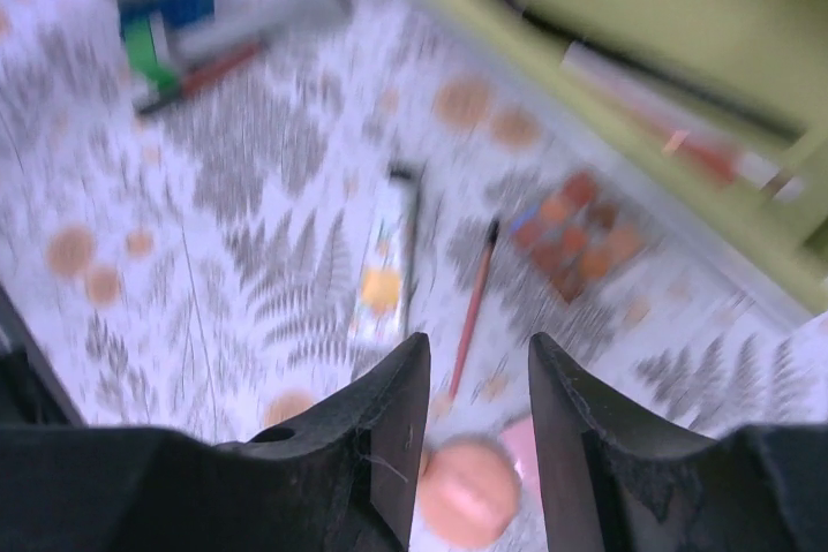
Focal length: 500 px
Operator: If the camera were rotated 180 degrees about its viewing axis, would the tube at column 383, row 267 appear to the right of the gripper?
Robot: yes
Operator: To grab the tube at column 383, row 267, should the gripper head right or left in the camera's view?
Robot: left
